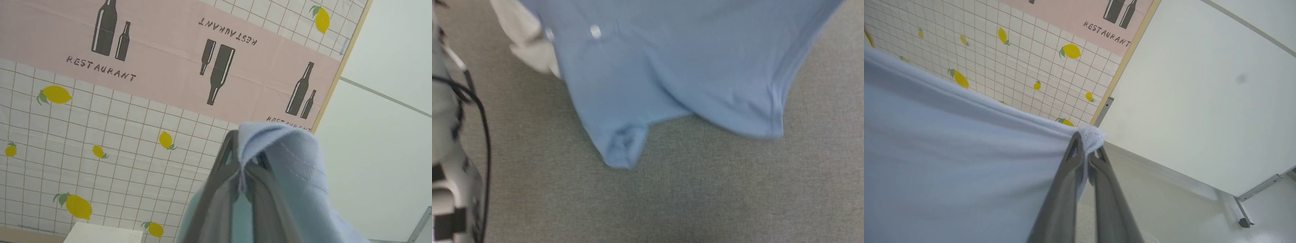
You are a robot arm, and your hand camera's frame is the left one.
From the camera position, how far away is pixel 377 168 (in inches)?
42.84

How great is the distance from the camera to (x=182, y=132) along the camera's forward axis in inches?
27.45

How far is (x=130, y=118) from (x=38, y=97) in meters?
0.242

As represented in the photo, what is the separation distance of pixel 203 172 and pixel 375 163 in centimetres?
94.3

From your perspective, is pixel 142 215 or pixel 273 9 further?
pixel 142 215

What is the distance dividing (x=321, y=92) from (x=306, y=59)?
0.127m

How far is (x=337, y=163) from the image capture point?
1039 mm

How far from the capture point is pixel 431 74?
98.0cm

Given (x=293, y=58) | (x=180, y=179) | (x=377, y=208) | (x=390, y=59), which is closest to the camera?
(x=293, y=58)

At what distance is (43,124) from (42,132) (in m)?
0.025

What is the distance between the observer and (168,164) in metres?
0.724

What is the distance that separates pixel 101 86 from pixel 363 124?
3.594 ft

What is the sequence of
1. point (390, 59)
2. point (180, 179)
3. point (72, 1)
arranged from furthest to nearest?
point (390, 59) → point (180, 179) → point (72, 1)

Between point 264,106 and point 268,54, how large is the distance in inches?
6.35

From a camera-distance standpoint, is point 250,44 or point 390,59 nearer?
point 250,44

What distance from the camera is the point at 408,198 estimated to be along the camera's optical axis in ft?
3.949

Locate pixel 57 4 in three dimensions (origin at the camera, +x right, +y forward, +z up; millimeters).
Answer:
(-389, 547, 288)

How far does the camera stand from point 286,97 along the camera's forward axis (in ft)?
2.327

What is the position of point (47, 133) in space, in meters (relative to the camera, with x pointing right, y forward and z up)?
(-0.479, 0.642, -0.034)

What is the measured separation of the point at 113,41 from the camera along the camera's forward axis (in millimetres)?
591

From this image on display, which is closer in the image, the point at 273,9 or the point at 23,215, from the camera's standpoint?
the point at 273,9

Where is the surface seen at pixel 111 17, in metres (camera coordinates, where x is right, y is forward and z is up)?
(-0.267, 0.572, 0.267)

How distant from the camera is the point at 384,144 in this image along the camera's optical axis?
41.22 inches
